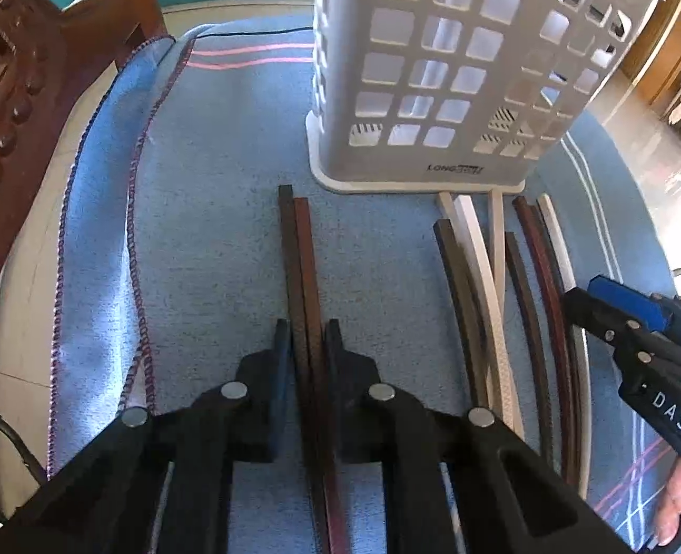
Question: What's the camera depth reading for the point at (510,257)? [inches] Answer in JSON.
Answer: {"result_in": 6.1}

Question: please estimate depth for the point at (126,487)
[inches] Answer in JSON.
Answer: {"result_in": 1.7}

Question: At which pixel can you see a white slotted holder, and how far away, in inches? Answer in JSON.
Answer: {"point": [431, 69], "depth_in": 3.7}

